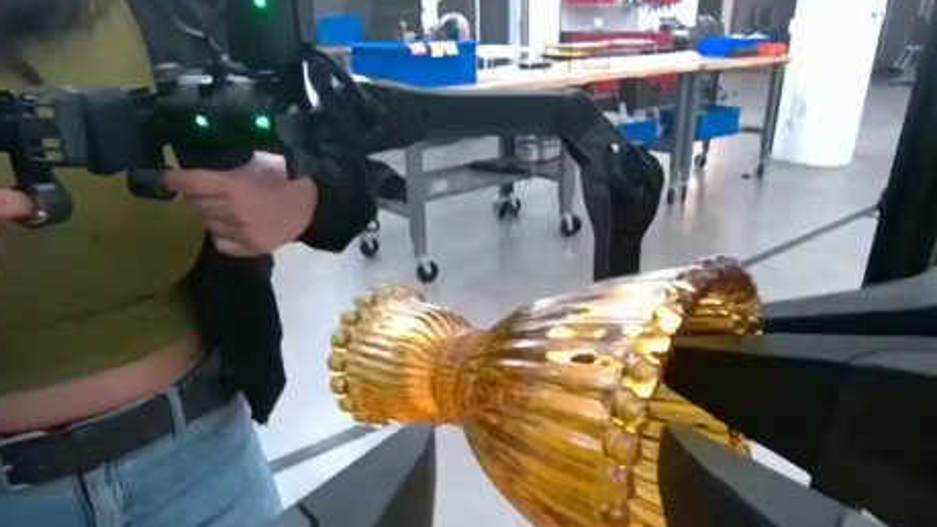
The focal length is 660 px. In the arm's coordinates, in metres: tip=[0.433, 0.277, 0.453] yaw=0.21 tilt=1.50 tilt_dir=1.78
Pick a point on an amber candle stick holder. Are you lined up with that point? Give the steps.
Amber candle stick holder: at (558, 397)
Going straight down, the gripper lands at: (557, 457)
Gap right in the picture ≈ 0.000 m
Gap up in the picture ≈ 0.008 m
Picture right, in the arm's axes = (cos(yaw), sin(yaw)) = (cos(0.21), sin(0.21)) = (0.978, 0.208)
Picture up, in the arm's axes = (-sin(yaw), cos(yaw)) = (-0.208, 0.978)
Move = gap right * picture right + gap up * picture up = 0.000 * (0.978, 0.208) + 0.008 * (-0.208, 0.978) = (-0.002, 0.008) m
New position = tip + move = (0.433, 0.277) + (-0.002, 0.008) = (0.431, 0.285) m
Distance to move = sqrt((-0.002)^2 + 0.008^2) = 0.008 m
Lined up (within 0.02 m)? 0.008 < 0.02, so yes
